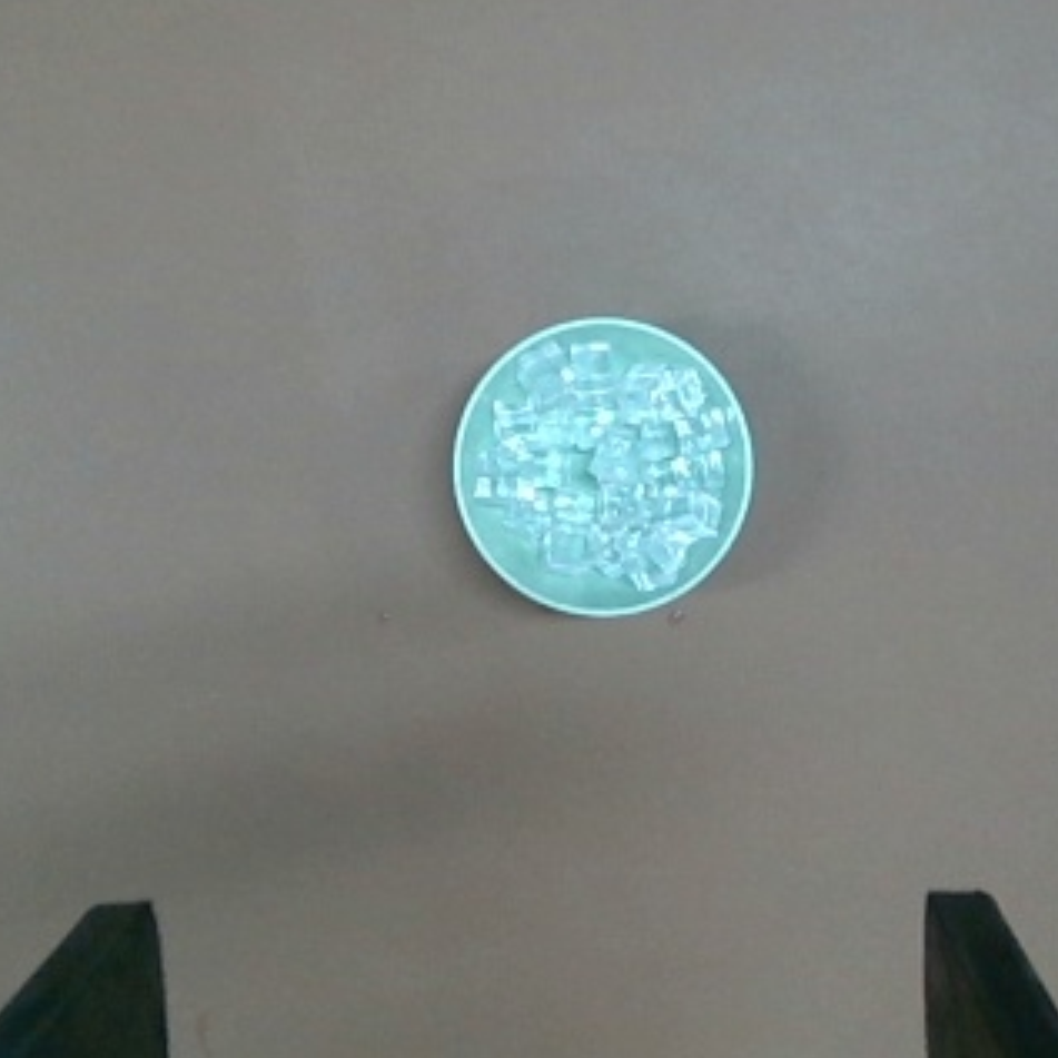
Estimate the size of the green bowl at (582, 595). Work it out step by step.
True size ≈ 13.7 cm
Opposite edges: (604, 318), (604, 615)
Apparent size = 615 − 318 = 297 px
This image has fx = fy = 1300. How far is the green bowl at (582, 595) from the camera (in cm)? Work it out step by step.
Distance from the camera = focal length × true size / apparent size = 1300 × 13.7 / 297 = 60.0 cm
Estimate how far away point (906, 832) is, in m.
0.647
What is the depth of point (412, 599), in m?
0.638
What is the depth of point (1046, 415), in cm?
63.5
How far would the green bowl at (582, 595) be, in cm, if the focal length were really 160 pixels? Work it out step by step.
Distance from the camera = focal length × true size / apparent size = 160 × 13.7 / 297 = 7.4 cm
